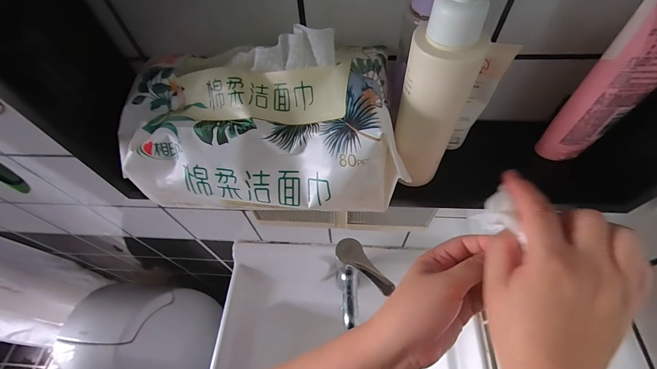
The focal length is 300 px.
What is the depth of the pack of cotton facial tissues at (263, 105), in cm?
22.2
